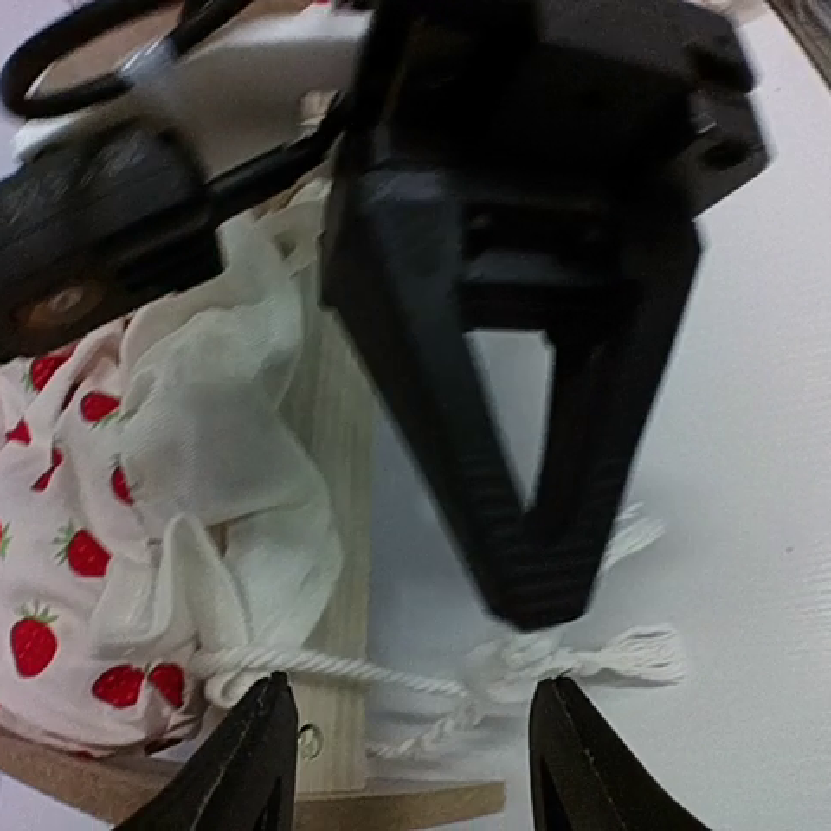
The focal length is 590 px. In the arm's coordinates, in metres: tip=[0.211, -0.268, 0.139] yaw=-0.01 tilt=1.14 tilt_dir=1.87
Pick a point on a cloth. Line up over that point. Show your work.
Cloth: at (116, 509)
Going straight down, the gripper lands at: (626, 725)
Gap right in the image: about -0.105 m
Gap up in the image: about 0.058 m
Image right, in the arm's axes = (cos(yaw), sin(yaw)) = (cos(-0.01), sin(-0.01)) = (1.000, -0.010)
Image up, in the arm's axes = (-sin(yaw), cos(yaw)) = (0.010, 1.000)
Move = gap right * image right + gap up * image up = -0.105 * (1.000, -0.010) + 0.058 * (0.010, 1.000) = (-0.104, 0.059) m
Target = tip + move = (0.211, -0.268) + (-0.104, 0.059) = (0.107, -0.209) m
Length of the move = sqrt((-0.104)^2 + 0.059^2) = 0.120 m
Already lined up (within 0.02 m)? 0.120 >= 0.02, so no
